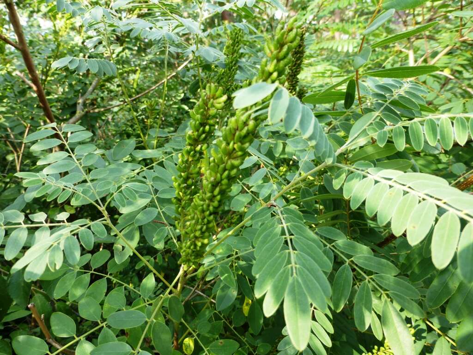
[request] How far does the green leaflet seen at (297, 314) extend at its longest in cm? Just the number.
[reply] 3.8
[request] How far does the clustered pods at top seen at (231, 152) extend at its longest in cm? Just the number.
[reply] 16.8
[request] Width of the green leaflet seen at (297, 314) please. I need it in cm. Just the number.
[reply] 1.3
